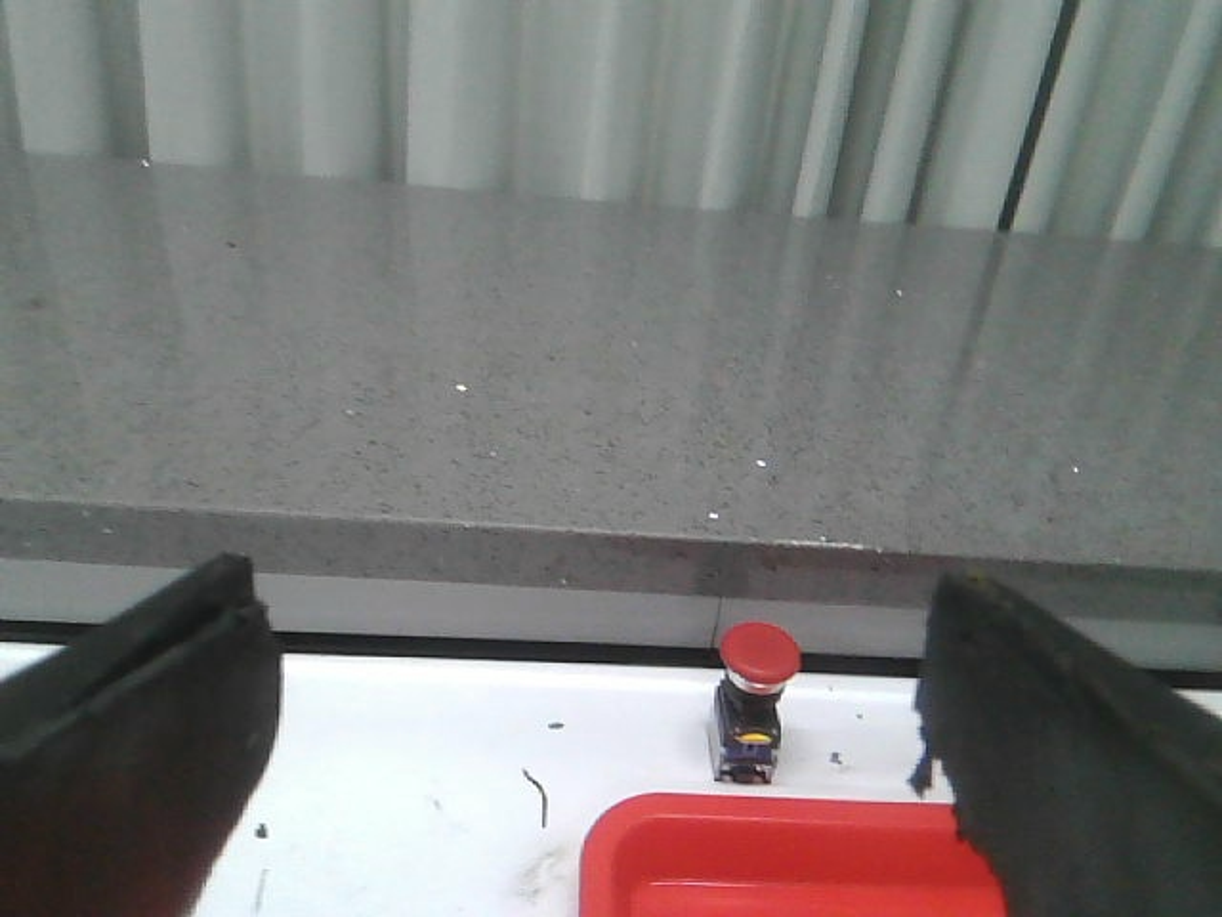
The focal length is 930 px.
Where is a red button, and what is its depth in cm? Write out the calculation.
Pixel: (760, 650)
Opposite edges: (720, 652), (799, 652)
Size in pixels = 799 - 720 = 79 px
Real size ~ 3.8 cm
Distance from the camera = focal length * real size / size in pixels = 930 * 3.8 / 79 = 44.7 cm
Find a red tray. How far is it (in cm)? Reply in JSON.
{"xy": [669, 854], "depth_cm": 41.6}
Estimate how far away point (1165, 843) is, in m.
0.07
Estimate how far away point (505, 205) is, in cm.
102.5
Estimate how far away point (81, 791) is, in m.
0.07
